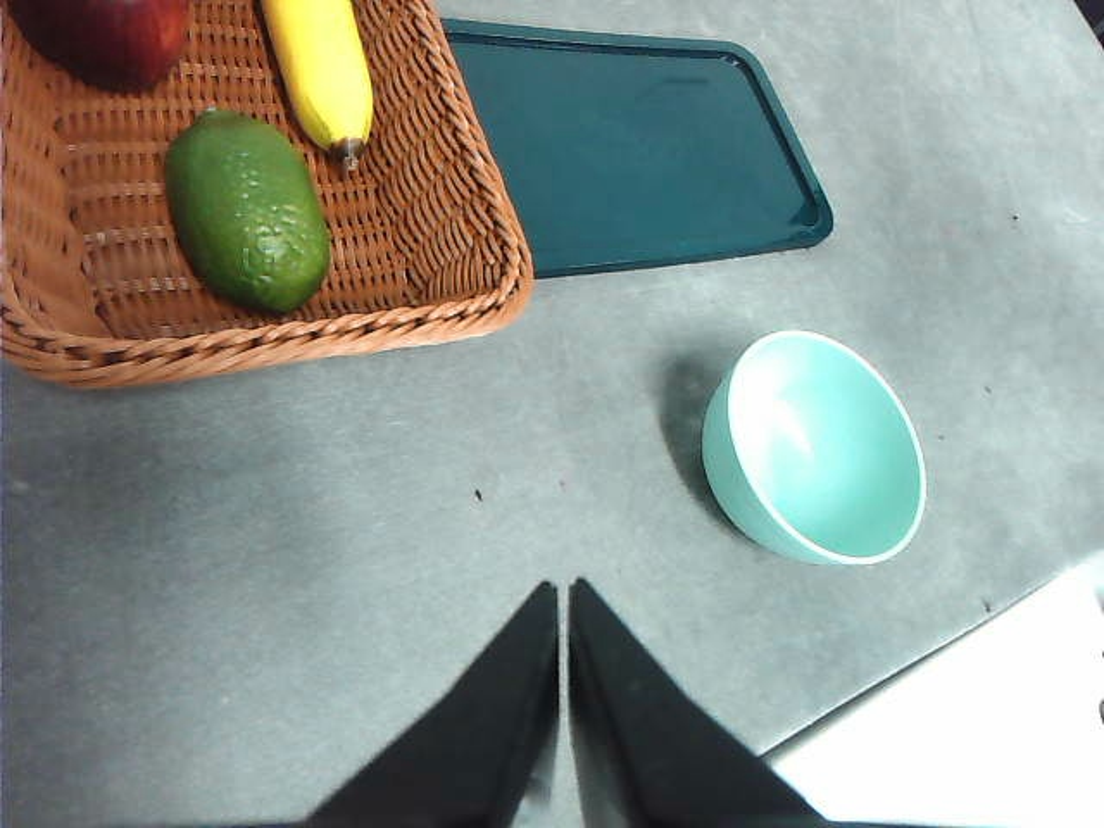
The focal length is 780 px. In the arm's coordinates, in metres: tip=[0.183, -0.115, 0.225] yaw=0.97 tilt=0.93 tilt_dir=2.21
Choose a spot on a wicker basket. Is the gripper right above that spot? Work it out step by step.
Wicker basket: pixel (468, 206)
Spot straight below the gripper: (346, 744)
Gap right in the image ~ 0.015 m
Gap up in the image ~ 0.214 m
Image right, in the arm's axes = (cos(yaw), sin(yaw)) = (cos(0.97), sin(0.97)) = (0.565, 0.825)
Image up, in the arm's axes = (-sin(yaw), cos(yaw)) = (-0.825, 0.565)
Move = gap right * image right + gap up * image up = 0.015 * (0.565, 0.825) + 0.214 * (-0.825, 0.565) = (-0.168, 0.133) m
New position = tip + move = (0.183, -0.115) + (-0.168, 0.133) = (0.015, 0.018) m
Length of the move = sqrt((-0.168)**2 + 0.133**2) = 0.214 m
Lined up (within 0.02 m)? 0.214 >= 0.02, so no
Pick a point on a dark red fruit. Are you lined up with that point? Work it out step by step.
Dark red fruit: pixel (106, 30)
Spot straight below the gripper: (346, 744)
Gap right in the image ~ -0.133 m
Gap up in the image ~ 0.241 m
Image right, in the arm's axes = (cos(yaw), sin(yaw)) = (cos(0.97), sin(0.97)) = (0.565, 0.825)
Image up, in the arm's axes = (-sin(yaw), cos(yaw)) = (-0.825, 0.565)
Move = gap right * image right + gap up * image up = -0.133 * (0.565, 0.825) + 0.241 * (-0.825, 0.565) = (-0.274, 0.026) m
New position = tip + move = (0.183, -0.115) + (-0.274, 0.026) = (-0.091, -0.089) m
Length of the move = sqrt((-0.274)**2 + 0.026**2) = 0.275 m
Lined up (within 0.02 m)? 0.275 >= 0.02, so no
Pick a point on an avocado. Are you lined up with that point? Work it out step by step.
Avocado: pixel (249, 209)
Spot straight below the gripper: (346, 744)
Gap right in the image ~ -0.069 m
Gap up in the image ~ 0.171 m
Image right, in the arm's axes = (cos(yaw), sin(yaw)) = (cos(0.97), sin(0.97)) = (0.565, 0.825)
Image up, in the arm's axes = (-sin(yaw), cos(yaw)) = (-0.825, 0.565)
Move = gap right * image right + gap up * image up = -0.069 * (0.565, 0.825) + 0.171 * (-0.825, 0.565) = (-0.180, 0.040) m
New position = tip + move = (0.183, -0.115) + (-0.180, 0.040) = (0.003, -0.075) m
Length of the move = sqrt((-0.180)**2 + 0.040**2) = 0.184 m
Lined up (within 0.02 m)? 0.184 >= 0.02, so no
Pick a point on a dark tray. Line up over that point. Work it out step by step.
Dark tray: pixel (628, 149)
Spot straight below the gripper: (346, 744)
Gap right in the image ~ 0.124 m
Gap up in the image ~ 0.339 m
Image right, in the arm's axes = (cos(yaw), sin(yaw)) = (cos(0.97), sin(0.97)) = (0.565, 0.825)
Image up, in the arm's axes = (-sin(yaw), cos(yaw)) = (-0.825, 0.565)
Move = gap right * image right + gap up * image up = 0.124 * (0.565, 0.825) + 0.339 * (-0.825, 0.565) = (-0.210, 0.294) m
New position = tip + move = (0.183, -0.115) + (-0.210, 0.294) = (-0.027, 0.179) m
Length of the move = sqrt((-0.210)**2 + 0.294**2) = 0.361 m
Already lined up (within 0.02 m)? 0.361 >= 0.02, so no
